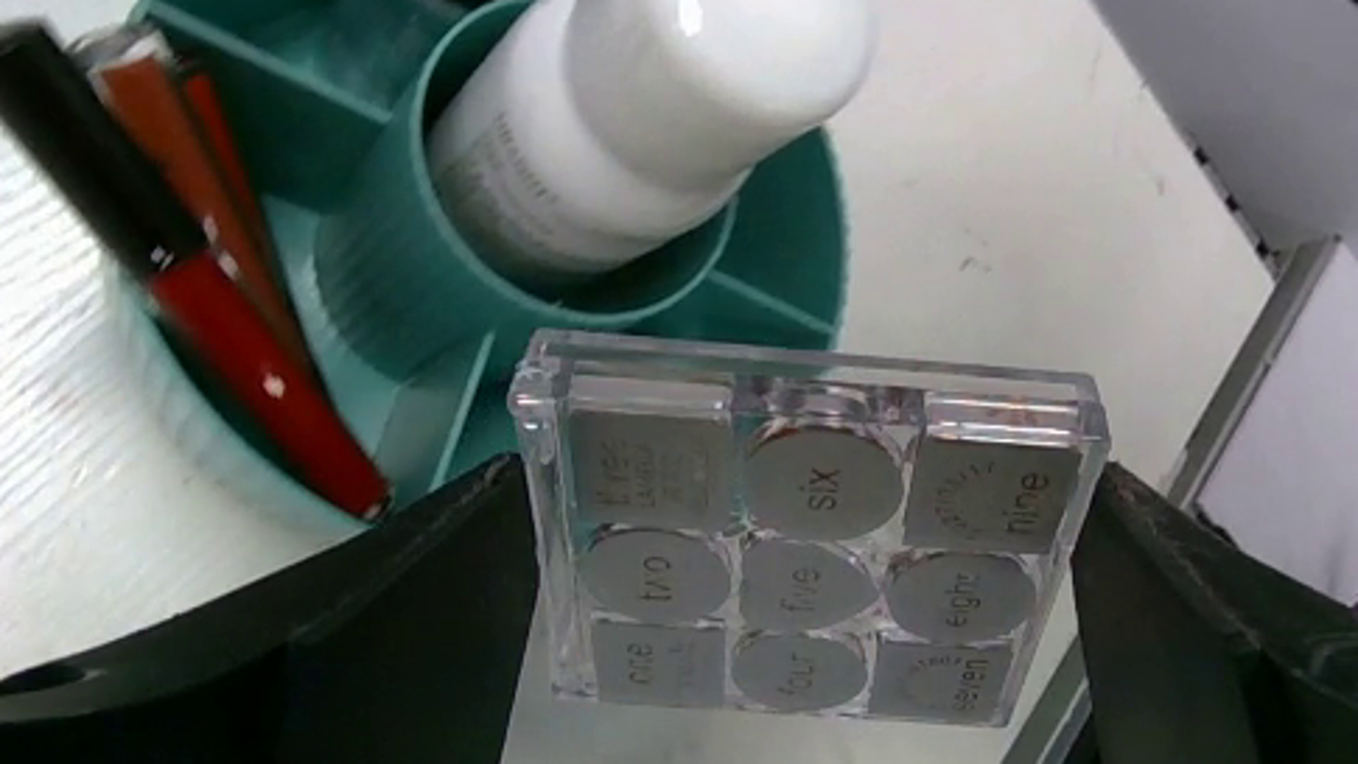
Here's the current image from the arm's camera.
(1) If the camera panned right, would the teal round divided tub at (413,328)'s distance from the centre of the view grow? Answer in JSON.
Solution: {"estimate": "yes"}
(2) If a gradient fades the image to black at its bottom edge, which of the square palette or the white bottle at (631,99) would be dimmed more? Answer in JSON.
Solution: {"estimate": "the square palette"}
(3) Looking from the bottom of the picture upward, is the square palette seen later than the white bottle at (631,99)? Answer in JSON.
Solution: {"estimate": "no"}
